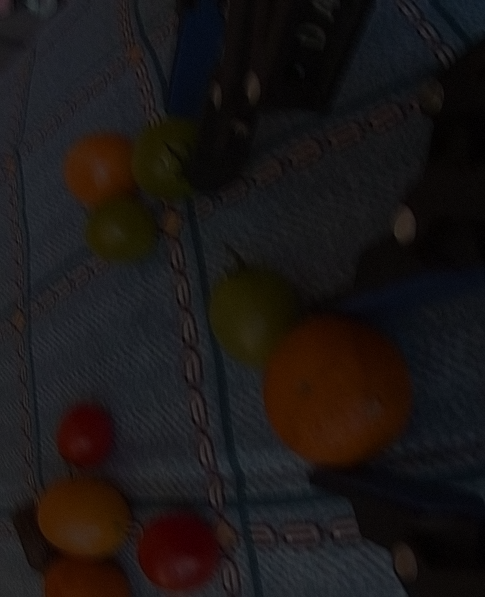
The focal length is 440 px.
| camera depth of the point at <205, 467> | 14.4 cm |
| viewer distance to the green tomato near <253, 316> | 12.4 cm |
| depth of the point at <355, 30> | 10.1 cm |
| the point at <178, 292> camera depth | 17.1 cm |
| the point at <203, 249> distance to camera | 16.8 cm |
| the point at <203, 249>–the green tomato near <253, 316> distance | 5.3 cm |
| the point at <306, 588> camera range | 11.3 cm |
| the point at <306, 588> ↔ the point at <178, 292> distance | 11.7 cm |
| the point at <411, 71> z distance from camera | 13.3 cm |
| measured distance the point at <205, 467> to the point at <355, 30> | 14.6 cm |
